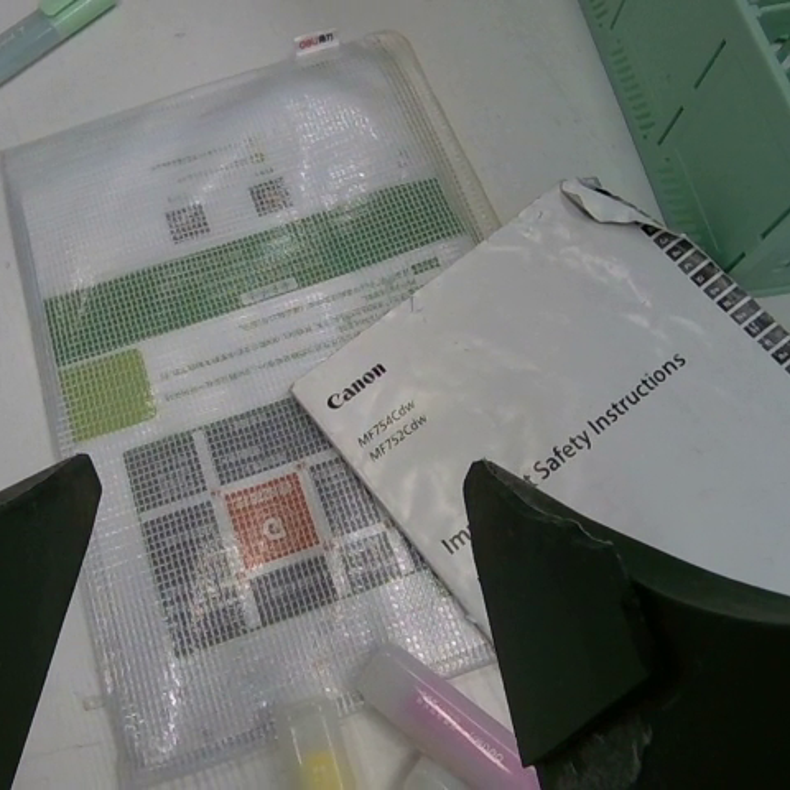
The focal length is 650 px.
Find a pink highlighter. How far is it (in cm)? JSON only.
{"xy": [440, 720], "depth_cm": 23.6}
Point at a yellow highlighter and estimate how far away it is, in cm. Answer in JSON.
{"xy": [308, 724], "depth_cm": 24.5}
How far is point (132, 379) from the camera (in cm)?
30.2
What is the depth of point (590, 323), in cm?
28.2
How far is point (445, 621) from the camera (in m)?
0.257
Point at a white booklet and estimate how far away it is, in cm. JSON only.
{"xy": [586, 354], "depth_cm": 27.9}
